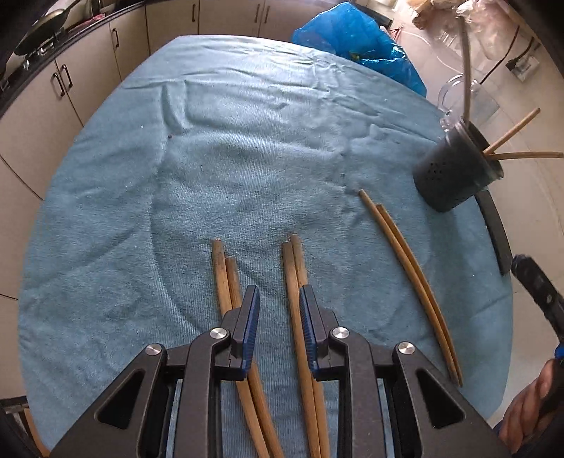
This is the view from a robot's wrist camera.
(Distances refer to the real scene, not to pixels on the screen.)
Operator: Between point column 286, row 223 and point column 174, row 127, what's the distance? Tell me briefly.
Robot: It's about 5.8 inches.
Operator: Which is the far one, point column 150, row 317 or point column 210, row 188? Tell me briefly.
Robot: The farther one is point column 210, row 188.
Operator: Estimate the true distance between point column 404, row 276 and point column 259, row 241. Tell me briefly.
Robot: About 5.2 inches apart.
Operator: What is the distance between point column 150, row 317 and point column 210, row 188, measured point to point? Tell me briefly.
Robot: It's about 4.2 inches.
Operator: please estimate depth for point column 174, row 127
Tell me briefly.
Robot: It's roughly 7.0 inches from the lens.
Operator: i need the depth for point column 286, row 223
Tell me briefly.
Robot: The camera is 6.5 inches from point column 286, row 223.
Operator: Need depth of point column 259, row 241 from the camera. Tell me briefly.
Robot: Around 6.1 inches.
